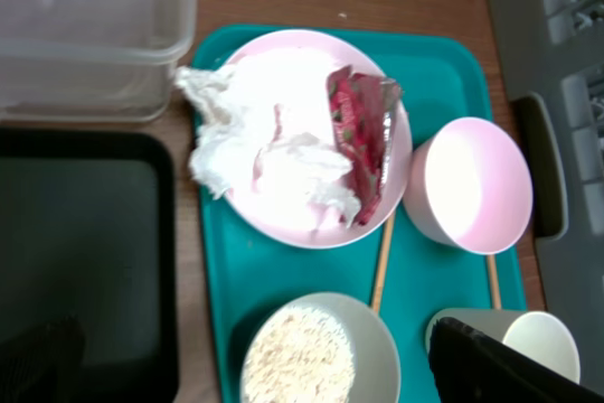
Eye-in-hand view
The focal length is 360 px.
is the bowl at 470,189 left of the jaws No.
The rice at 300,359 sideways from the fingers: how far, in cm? Right 3.3 cm.
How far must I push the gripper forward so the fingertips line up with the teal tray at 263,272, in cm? 16.9 cm.
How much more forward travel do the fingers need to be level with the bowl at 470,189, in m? 0.255 m.
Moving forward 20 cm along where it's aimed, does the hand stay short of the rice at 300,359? No.
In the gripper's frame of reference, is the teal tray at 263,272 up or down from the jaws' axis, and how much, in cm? Down 10.8 cm.
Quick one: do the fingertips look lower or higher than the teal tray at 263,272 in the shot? Lower.
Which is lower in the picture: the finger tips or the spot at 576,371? The spot at 576,371.
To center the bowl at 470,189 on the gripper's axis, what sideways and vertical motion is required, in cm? Right 20.9 cm and down 7.3 cm.
